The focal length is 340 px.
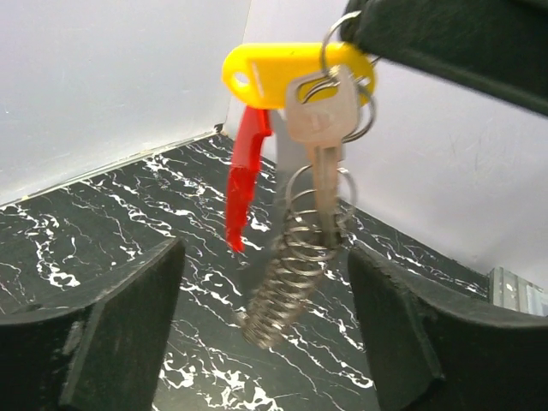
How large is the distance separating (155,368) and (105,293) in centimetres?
4.4

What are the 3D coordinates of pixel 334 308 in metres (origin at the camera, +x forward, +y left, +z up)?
(0.504, -0.100, -0.152)

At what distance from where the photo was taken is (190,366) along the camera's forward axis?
380 millimetres

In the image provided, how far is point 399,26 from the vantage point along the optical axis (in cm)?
7.9

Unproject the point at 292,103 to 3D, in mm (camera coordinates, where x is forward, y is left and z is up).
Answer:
(97, -7, 30)

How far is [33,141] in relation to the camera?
0.52 meters

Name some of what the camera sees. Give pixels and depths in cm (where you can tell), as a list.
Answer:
- yellow-headed key (282, 73): 9.7 cm
- thin steel keyring (328, 46)
- silvery coil spring (277, 295)

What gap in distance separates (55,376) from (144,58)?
673 mm

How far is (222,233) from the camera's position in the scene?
57.7cm

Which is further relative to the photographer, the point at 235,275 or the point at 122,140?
the point at 122,140

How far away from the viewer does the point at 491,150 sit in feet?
2.07

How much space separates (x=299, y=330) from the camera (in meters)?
0.46

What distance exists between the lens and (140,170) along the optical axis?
2.170 feet

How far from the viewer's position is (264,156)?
0.85 metres

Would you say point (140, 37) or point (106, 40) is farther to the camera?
point (140, 37)

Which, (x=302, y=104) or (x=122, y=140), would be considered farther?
(x=122, y=140)

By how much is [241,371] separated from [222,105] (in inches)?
27.36

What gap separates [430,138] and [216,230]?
1.534 feet
